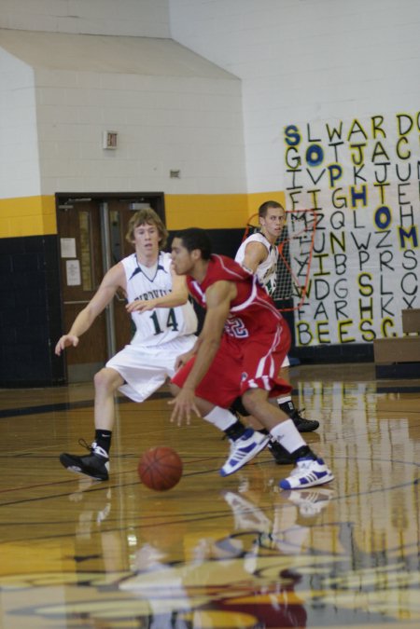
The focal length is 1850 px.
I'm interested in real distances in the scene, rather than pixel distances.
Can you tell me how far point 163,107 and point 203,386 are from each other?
599 inches

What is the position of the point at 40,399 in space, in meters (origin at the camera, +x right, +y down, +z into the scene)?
(-1.98, 0.99, 21.53)

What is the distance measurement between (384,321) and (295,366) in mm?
1407

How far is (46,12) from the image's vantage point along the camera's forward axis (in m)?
25.4

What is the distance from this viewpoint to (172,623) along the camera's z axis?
638 cm

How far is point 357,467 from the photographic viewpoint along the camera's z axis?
1153 cm

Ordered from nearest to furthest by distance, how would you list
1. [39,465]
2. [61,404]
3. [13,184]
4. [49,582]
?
[49,582] < [39,465] < [61,404] < [13,184]

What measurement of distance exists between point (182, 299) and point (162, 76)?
1435cm

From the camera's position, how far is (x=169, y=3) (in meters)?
27.5

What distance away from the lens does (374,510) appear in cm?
925

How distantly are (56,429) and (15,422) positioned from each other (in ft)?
4.60

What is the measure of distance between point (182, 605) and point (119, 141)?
60.4 ft

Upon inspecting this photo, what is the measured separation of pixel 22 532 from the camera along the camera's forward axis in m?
9.27

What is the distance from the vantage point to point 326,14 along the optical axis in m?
25.8

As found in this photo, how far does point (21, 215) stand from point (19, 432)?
7940 millimetres

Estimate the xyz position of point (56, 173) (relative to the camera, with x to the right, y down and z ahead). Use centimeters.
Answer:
(-197, -181, 2373)

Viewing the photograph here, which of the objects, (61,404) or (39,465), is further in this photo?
(61,404)

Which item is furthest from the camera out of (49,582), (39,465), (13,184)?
(13,184)

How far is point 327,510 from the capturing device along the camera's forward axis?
938 centimetres

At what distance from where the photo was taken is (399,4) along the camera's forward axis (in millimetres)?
24858

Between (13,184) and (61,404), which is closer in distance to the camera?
(61,404)

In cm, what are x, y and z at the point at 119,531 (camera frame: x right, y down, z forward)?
(-45, 107, 909)
